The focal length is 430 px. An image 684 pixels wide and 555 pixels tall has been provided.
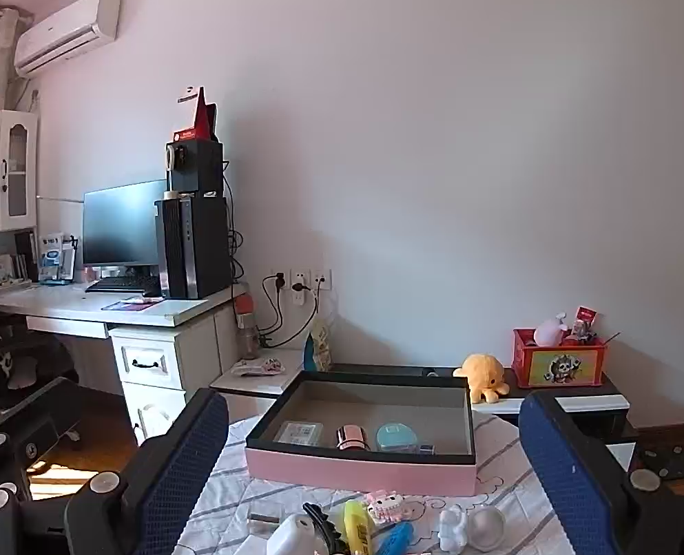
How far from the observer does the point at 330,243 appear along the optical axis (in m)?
1.649

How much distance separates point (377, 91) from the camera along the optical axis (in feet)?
5.024

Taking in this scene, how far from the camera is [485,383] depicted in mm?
1301

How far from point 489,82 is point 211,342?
1417 mm

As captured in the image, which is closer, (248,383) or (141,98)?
(248,383)

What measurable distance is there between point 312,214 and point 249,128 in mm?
462

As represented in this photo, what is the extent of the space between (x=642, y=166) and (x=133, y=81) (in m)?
2.331

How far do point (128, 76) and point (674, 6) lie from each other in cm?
262.9

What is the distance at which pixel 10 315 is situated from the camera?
147.8 centimetres

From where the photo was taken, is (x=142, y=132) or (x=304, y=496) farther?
(x=142, y=132)

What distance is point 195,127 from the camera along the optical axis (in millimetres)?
1438

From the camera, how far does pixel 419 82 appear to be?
149.1 cm

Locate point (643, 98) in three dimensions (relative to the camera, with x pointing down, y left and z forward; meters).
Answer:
(-0.737, -1.205, 1.286)

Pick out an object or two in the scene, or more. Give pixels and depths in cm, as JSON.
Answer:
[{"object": "crate", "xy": [561, 366], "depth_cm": 131.8}, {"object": "teal case", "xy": [397, 437], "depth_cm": 51.1}, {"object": "yellow marker", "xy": [356, 525], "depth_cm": 37.8}, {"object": "pink-and-black cylinder", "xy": [350, 437], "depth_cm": 51.4}]

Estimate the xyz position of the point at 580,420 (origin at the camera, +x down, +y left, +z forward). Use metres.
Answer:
(0.471, -0.776, 1.179)

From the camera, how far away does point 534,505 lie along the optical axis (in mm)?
388

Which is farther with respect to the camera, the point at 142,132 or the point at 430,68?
the point at 142,132

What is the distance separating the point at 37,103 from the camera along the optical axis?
1.958m
